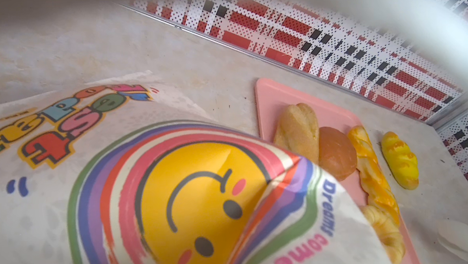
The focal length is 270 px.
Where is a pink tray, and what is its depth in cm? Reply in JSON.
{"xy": [274, 95], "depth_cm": 52.9}
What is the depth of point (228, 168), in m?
0.130
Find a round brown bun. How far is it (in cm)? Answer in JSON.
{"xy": [337, 149], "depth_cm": 43.9}
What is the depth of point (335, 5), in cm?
56.1
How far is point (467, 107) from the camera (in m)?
0.746
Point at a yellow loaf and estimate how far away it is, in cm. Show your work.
Position in the image: (400, 158)
Edges: (388, 132), (415, 188)
Span in the image = sqrt((415 - 388)^2 + (188 - 132)^2) = 62 px
True span ≈ 12.2 cm
Distance = focal length * true span / span in the image = 270 * 12.2 / 62 = 53.1 cm
